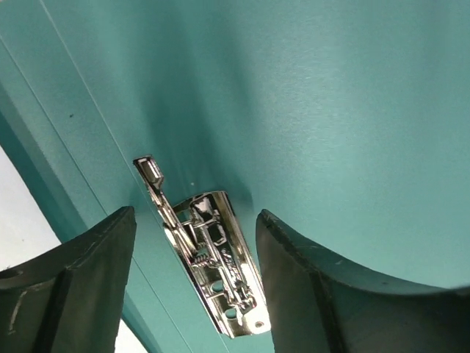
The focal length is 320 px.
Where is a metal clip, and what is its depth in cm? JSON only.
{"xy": [201, 224], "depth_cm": 15.6}
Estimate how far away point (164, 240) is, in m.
0.16
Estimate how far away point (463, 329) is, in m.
0.04
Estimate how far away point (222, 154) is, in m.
0.14
